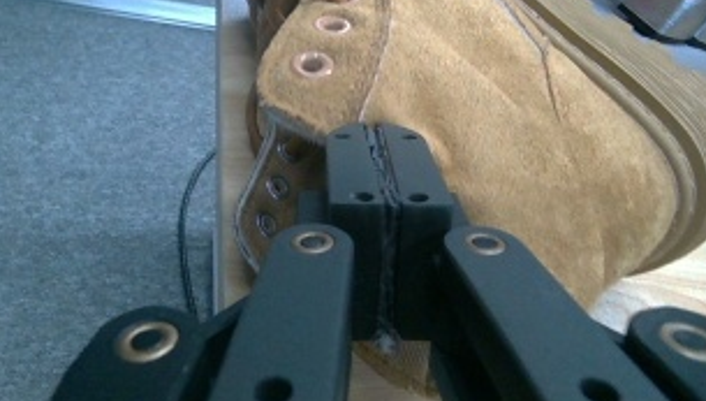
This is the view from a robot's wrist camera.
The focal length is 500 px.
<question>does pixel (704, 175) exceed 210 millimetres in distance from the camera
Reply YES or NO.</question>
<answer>NO</answer>
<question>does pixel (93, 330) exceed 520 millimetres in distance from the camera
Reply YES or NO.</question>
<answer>YES</answer>
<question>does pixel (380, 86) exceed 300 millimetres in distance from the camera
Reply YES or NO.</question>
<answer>NO</answer>
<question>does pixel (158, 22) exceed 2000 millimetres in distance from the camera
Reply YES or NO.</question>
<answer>NO</answer>
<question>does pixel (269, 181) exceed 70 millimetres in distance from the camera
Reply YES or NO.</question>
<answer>YES</answer>
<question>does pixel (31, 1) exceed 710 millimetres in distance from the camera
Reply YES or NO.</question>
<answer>YES</answer>
